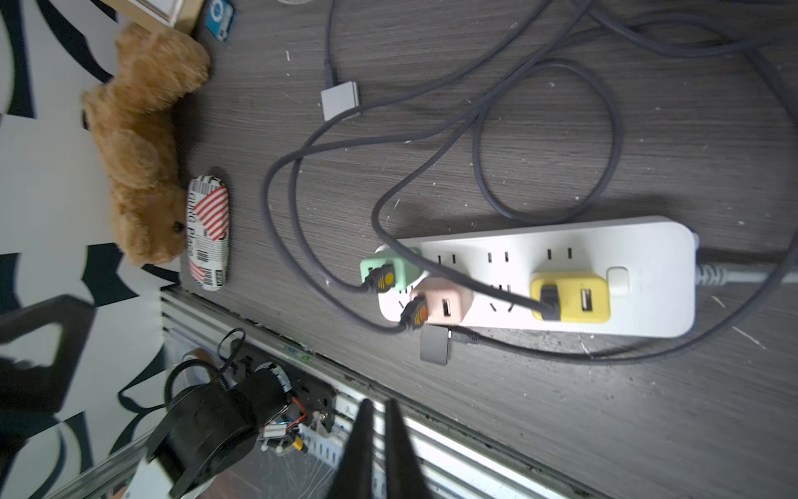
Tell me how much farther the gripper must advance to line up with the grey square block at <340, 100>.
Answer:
about 25.2 centimeters
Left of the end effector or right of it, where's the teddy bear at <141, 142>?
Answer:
left
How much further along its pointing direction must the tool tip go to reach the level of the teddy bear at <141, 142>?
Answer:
about 30.0 centimeters
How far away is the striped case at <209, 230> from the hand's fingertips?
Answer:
about 40.1 centimeters
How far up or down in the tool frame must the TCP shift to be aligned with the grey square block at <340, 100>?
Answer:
up by 9.0 centimeters
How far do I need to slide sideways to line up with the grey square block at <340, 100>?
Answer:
left by 4.7 centimeters
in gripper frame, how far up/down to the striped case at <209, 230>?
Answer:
down by 6.5 centimeters
